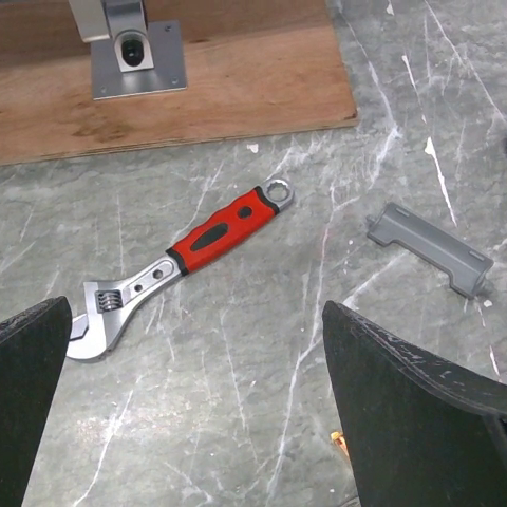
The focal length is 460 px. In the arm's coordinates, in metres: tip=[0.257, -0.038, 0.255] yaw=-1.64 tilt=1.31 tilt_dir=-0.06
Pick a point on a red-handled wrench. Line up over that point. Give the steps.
Red-handled wrench: pixel (113, 298)
Where the gripper would land: (210, 400)
Gap right in the image ≈ -0.086 m
Gap up in the image ≈ 0.083 m
Image right, in the arm's axes = (cos(yaw), sin(yaw)) = (cos(-1.64), sin(-1.64)) = (-0.069, -0.998)
Image up, in the arm's axes = (-sin(yaw), cos(yaw)) = (0.998, -0.069)
Move = gap right * image right + gap up * image up = -0.086 * (-0.069, -0.998) + 0.083 * (0.998, -0.069) = (0.089, 0.080) m
New position = tip + move = (0.257, -0.038) + (0.089, 0.080) = (0.346, 0.042) m
Length of the move = sqrt(0.089^2 + 0.080^2) = 0.120 m
Lined up already (within 0.02 m)? 0.120 >= 0.02, so no
